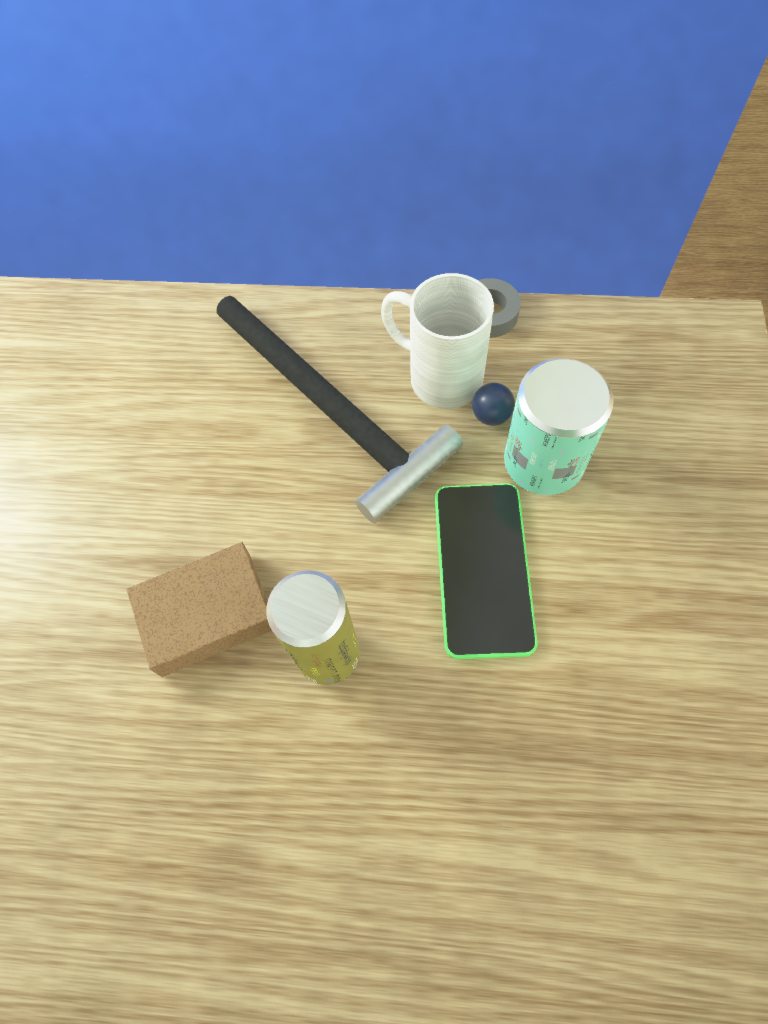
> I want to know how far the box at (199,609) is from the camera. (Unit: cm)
57.9 centimetres
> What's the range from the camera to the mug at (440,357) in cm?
61.4 centimetres
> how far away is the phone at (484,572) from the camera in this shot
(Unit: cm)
60.6 centimetres
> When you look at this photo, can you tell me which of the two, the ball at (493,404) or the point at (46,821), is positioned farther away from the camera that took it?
the ball at (493,404)
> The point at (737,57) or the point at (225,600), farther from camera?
the point at (737,57)
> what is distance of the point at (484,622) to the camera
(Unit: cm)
58.8 centimetres
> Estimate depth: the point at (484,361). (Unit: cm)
64.9 centimetres
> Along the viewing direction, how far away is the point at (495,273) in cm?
109.0 centimetres
